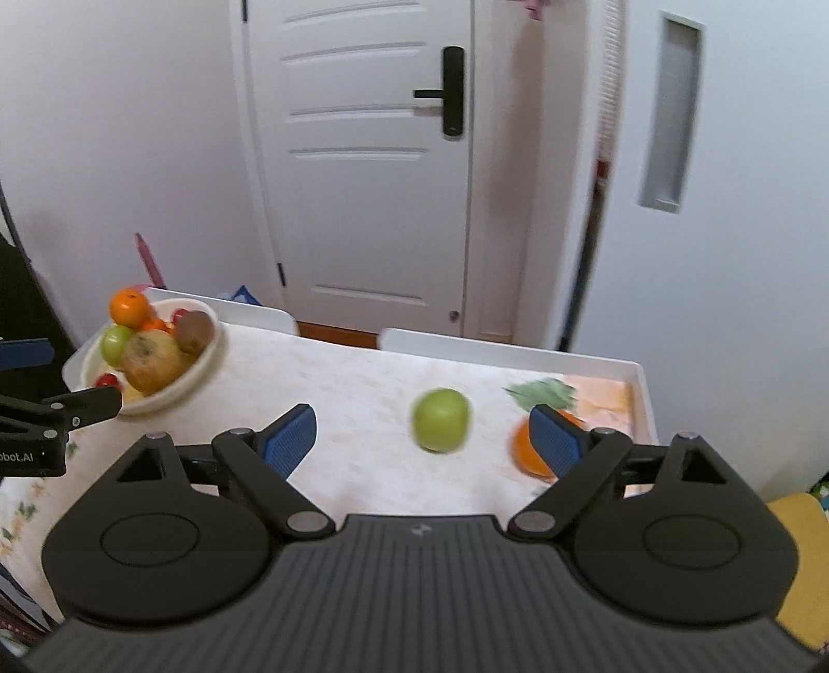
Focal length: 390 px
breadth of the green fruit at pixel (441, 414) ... 0.046 m
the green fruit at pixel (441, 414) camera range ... 0.304 m
